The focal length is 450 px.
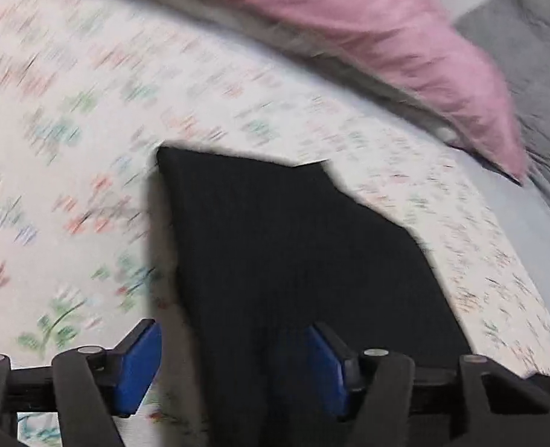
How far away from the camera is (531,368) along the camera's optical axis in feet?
1.279

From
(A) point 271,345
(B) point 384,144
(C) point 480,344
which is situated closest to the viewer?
(A) point 271,345

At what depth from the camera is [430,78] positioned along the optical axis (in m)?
0.697

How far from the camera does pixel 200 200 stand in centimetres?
23.4

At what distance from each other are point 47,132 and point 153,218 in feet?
0.299

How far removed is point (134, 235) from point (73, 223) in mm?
34

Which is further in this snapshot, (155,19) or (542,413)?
(155,19)

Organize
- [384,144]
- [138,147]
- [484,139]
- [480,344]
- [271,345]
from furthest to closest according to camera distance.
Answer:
1. [484,139]
2. [384,144]
3. [480,344]
4. [138,147]
5. [271,345]

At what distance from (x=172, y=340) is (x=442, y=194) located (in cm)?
47.2

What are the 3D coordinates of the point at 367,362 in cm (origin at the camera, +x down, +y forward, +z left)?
(3.4, 10.4, -2.3)

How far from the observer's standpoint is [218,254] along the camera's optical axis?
0.215 metres

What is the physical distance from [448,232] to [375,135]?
167mm

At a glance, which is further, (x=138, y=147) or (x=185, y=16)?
(x=185, y=16)

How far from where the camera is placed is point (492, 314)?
416mm

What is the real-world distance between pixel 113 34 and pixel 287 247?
289 mm

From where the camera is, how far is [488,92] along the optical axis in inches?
30.99

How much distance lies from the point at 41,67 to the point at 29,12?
9.9 cm

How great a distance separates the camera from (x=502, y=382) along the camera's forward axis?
0.084 meters

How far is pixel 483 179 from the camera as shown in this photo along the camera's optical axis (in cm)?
76.5

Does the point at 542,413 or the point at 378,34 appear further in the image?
the point at 378,34

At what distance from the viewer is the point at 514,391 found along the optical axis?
0.081 meters

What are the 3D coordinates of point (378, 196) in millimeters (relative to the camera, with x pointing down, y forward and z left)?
(-28, 449, -107)

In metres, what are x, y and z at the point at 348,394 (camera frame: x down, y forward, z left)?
(0.041, 0.101, -0.018)
